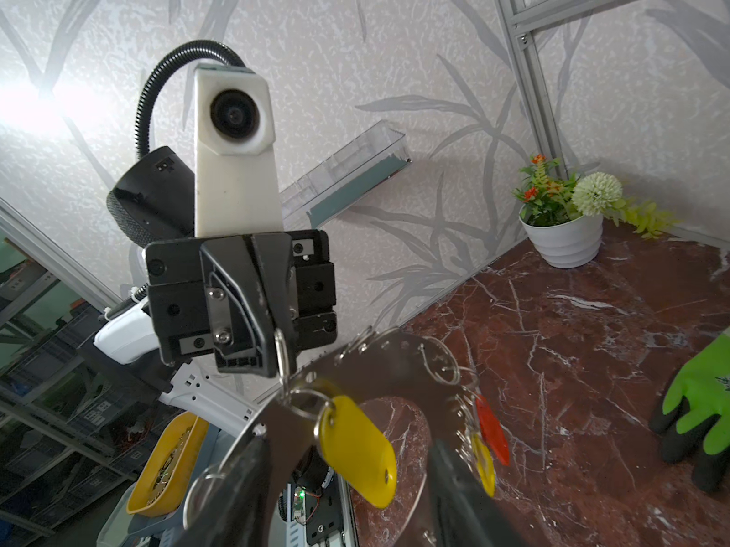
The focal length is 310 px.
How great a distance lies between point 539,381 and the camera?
516 millimetres

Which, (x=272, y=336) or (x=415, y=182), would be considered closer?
(x=272, y=336)

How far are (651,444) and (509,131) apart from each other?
60.5cm

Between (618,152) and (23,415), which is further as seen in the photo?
(23,415)

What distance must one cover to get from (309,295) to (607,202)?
0.544 m

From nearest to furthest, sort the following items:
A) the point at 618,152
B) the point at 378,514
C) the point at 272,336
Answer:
the point at 272,336
the point at 378,514
the point at 618,152

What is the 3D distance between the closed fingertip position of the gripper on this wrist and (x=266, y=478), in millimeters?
23

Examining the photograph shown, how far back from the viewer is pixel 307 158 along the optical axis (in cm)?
66.4

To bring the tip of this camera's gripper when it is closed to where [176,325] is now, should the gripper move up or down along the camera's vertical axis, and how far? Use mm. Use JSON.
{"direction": "up", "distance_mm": 25}

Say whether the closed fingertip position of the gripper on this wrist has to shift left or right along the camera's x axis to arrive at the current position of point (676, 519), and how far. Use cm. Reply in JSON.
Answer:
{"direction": "right", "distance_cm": 33.4}

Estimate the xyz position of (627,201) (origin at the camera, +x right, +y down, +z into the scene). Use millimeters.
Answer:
(410, -106, 516)

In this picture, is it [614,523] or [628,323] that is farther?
[628,323]

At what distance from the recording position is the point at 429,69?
0.648m

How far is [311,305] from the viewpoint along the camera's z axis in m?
0.193

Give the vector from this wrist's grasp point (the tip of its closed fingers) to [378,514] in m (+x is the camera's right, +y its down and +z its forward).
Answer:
(0.028, 0.312, 0.401)

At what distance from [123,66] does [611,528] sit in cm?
95.5

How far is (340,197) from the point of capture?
630 millimetres

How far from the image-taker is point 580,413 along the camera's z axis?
1.498 feet

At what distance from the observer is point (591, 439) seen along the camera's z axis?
1.409 feet

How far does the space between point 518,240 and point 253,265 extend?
77.4 centimetres

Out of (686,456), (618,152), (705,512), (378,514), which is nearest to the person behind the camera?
(705,512)

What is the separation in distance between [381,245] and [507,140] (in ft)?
1.210

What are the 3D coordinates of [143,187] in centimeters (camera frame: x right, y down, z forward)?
(-15.2, -5.5, 20.1)

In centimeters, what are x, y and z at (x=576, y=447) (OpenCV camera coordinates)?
(28.1, 21.8, 43.1)

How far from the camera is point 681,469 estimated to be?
36.9 cm

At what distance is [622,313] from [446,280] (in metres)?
0.395

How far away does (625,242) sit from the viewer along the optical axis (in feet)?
2.024
